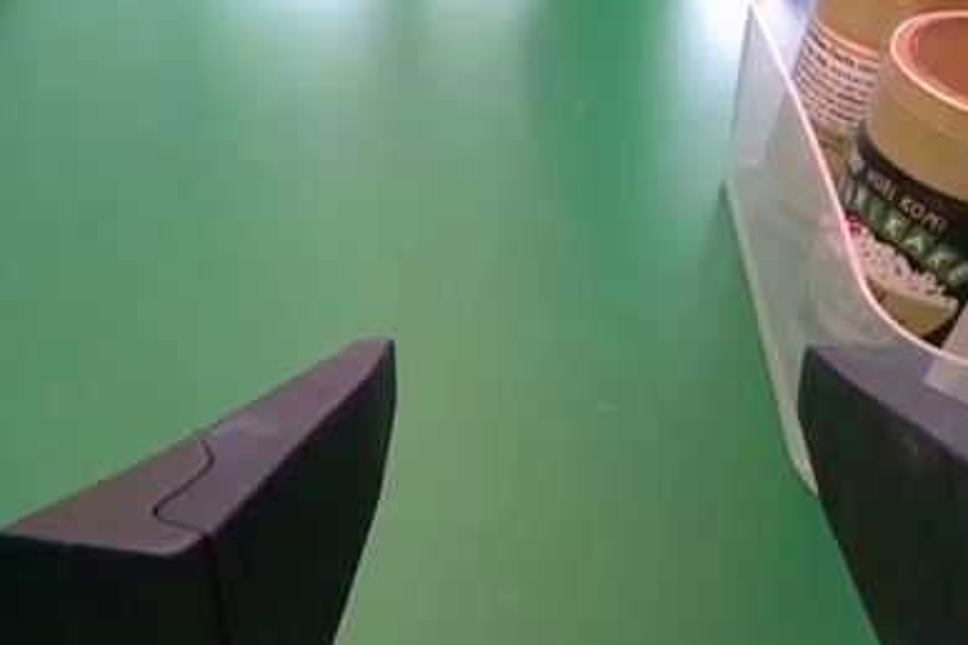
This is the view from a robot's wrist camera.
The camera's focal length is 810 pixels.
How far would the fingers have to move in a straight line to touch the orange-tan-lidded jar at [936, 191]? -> 121 millimeters
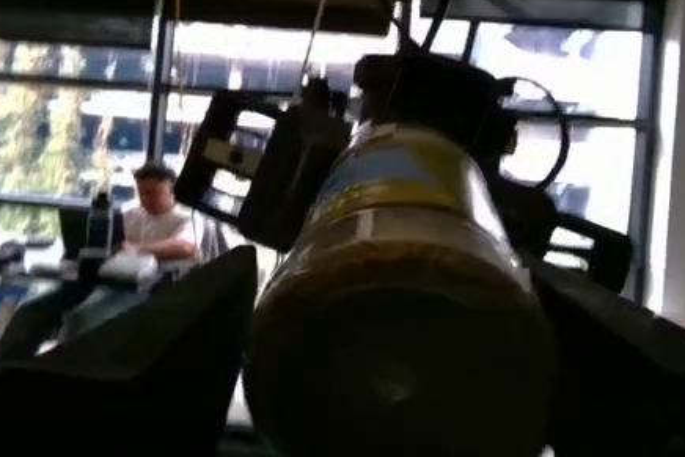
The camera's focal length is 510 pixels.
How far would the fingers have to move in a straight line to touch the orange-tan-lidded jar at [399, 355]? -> 40 millimeters
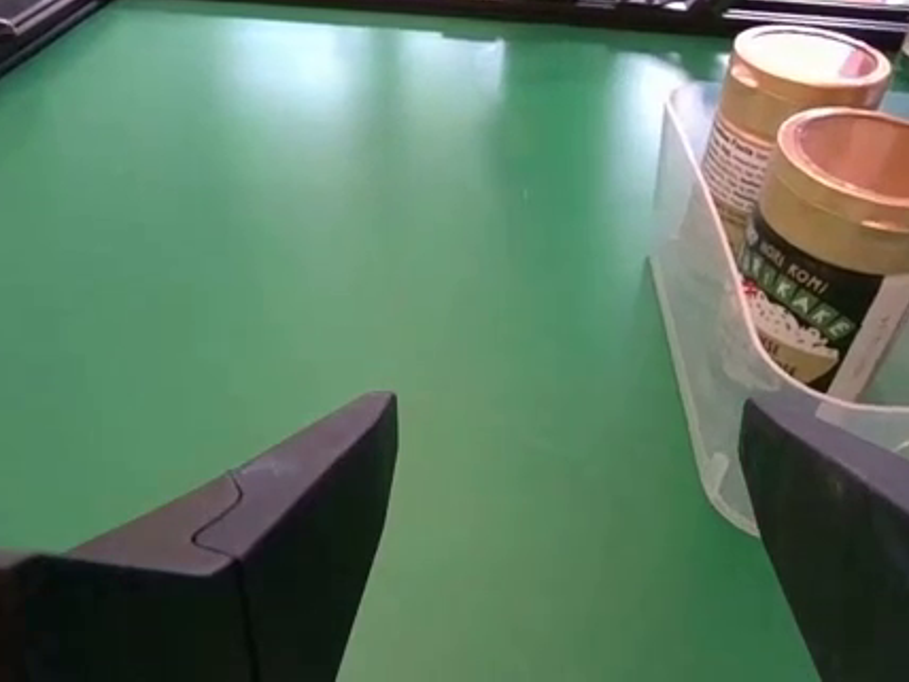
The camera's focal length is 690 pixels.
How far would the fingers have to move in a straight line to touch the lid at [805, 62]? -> 187 millimeters
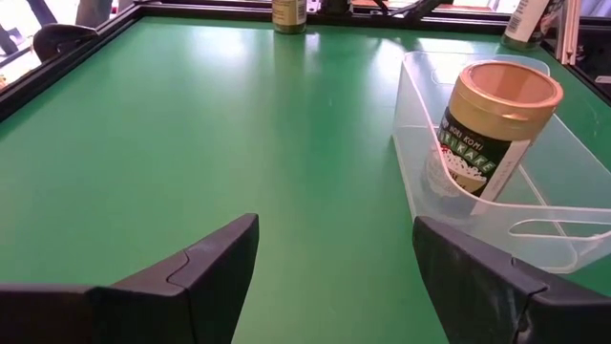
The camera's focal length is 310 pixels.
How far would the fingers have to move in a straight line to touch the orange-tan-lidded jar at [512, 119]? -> 127 millimeters
